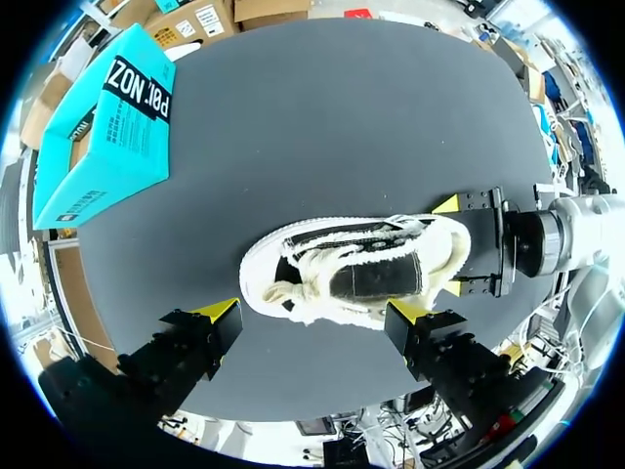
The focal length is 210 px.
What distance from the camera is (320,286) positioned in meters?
0.153

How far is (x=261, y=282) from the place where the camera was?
0.189 m

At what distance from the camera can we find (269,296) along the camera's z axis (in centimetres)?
18.1

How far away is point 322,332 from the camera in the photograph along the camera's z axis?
9.59 inches

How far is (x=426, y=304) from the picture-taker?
0.160 metres

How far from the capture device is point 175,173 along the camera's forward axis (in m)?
0.228

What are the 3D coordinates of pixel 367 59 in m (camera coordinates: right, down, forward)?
(0.080, -0.258, 0.226)

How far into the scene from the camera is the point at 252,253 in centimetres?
20.6

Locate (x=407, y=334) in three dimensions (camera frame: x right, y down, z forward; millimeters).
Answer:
(39, 44, 72)

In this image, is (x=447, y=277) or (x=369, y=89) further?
(x=369, y=89)

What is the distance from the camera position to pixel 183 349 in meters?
0.053

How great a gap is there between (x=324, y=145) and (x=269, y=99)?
10.0 cm

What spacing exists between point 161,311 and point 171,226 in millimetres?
140

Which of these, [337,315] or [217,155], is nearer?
[337,315]

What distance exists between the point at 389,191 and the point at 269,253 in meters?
0.156

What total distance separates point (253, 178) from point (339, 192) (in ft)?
0.336

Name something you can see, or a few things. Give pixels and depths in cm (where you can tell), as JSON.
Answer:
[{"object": "teal shoebox", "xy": [99, 128]}, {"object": "shoe", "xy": [347, 275], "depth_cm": 17.0}]
